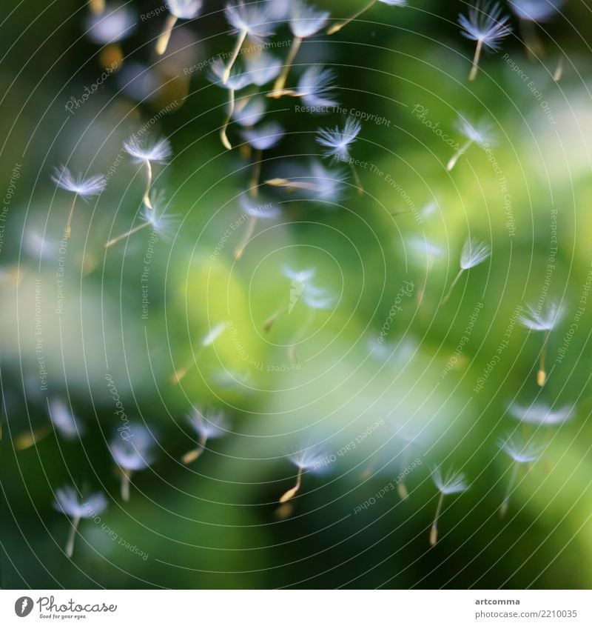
- What width must the gripper clear to close on the white dandelion seed near <232, 89>?
- About 0.7 cm.
- What would a ruler say the white dandelion seed near <232, 89> is, lengthwise?
- About 1.4 cm.
